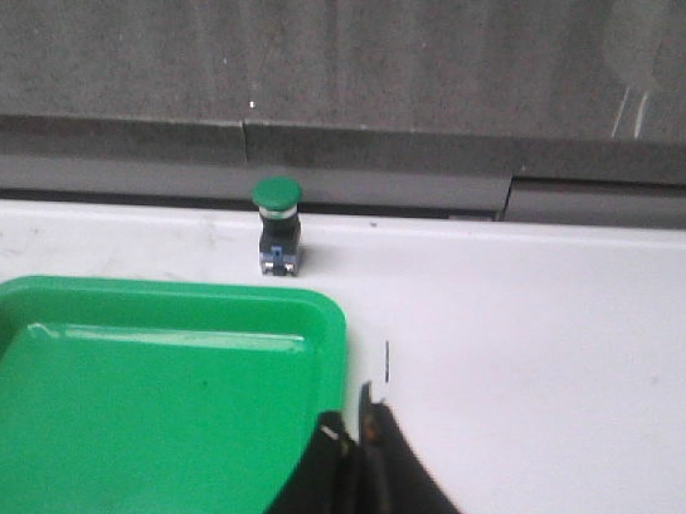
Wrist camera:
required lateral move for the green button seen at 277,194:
left
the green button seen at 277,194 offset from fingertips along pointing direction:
35.8cm
